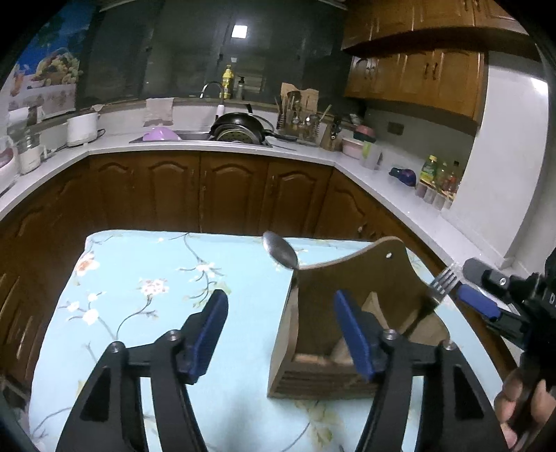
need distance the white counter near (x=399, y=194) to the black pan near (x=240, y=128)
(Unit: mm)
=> Around 885 mm.
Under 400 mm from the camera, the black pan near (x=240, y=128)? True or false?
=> False.
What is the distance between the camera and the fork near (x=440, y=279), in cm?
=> 17.1 cm.
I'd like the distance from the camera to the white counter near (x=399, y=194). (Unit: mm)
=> I'd say 939 mm.
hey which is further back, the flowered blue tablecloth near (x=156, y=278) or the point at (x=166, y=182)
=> The point at (x=166, y=182) is further.
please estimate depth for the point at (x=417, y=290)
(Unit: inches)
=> 6.8 in from the camera.
